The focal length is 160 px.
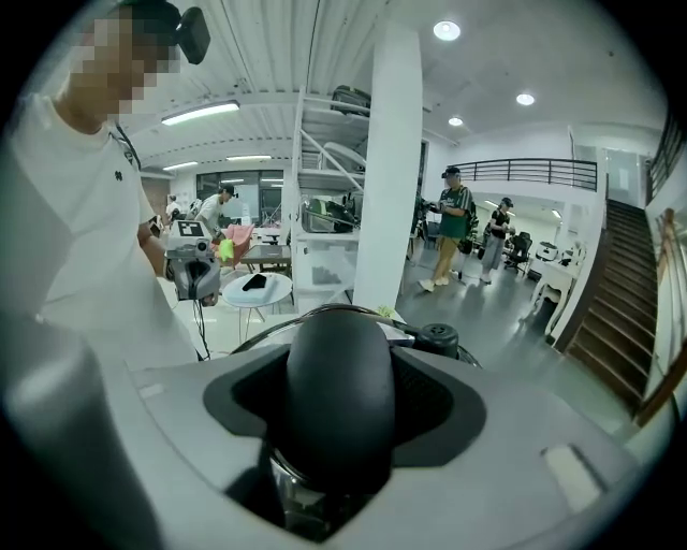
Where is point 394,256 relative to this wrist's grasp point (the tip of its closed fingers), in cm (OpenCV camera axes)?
(32.9, -14.2, 87.5)

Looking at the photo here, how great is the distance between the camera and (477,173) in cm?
467.3

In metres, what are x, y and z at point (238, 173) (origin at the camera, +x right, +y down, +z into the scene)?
(-3.921, -3.664, 4.977)

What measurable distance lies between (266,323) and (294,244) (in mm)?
587

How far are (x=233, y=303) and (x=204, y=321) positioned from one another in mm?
1229

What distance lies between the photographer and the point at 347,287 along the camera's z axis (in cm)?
128.8

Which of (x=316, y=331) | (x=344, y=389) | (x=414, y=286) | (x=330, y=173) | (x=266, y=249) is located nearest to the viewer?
(x=344, y=389)

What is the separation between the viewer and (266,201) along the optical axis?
564.8 centimetres

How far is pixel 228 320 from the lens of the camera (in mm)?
1598

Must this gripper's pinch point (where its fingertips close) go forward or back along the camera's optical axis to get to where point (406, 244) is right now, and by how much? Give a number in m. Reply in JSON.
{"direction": "forward", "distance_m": 0.852}

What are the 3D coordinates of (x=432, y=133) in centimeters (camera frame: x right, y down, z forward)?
(368.4, -565.0, 501.1)

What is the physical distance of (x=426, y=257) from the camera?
387.9 cm

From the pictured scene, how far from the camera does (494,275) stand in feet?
9.71

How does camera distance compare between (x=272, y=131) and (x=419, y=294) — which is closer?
(x=419, y=294)

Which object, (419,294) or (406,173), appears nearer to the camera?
(406,173)

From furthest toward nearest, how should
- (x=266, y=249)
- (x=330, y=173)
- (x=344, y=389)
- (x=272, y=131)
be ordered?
1. (x=272, y=131)
2. (x=266, y=249)
3. (x=330, y=173)
4. (x=344, y=389)

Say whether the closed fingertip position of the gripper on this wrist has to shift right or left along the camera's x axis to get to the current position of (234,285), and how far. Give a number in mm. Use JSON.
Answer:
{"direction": "left", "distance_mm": 763}

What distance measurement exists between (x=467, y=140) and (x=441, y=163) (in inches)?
59.10

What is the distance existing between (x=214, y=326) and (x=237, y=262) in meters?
1.38

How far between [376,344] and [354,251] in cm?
119.1

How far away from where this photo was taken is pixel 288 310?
1953 millimetres

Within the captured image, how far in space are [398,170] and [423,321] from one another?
149.0cm

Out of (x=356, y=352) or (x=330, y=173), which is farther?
(x=330, y=173)

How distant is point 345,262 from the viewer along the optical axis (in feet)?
4.23

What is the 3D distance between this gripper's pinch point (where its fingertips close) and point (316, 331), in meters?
0.02

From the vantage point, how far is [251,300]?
88.5cm

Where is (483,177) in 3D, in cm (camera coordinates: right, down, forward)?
(530.2, -349.6, 446.6)
